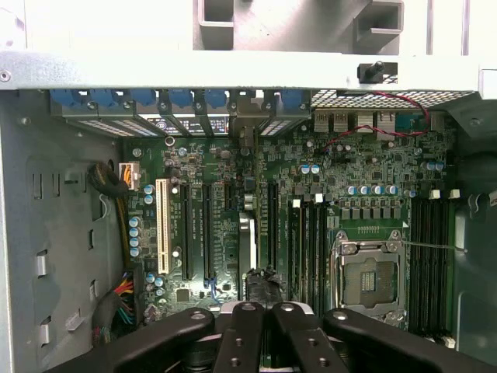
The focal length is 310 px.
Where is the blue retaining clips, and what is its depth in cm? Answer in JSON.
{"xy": [179, 98], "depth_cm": 16.6}
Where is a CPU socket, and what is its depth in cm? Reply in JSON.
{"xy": [366, 268], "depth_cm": 30.1}
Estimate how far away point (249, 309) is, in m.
0.107
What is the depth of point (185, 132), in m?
0.262
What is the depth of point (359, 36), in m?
0.296
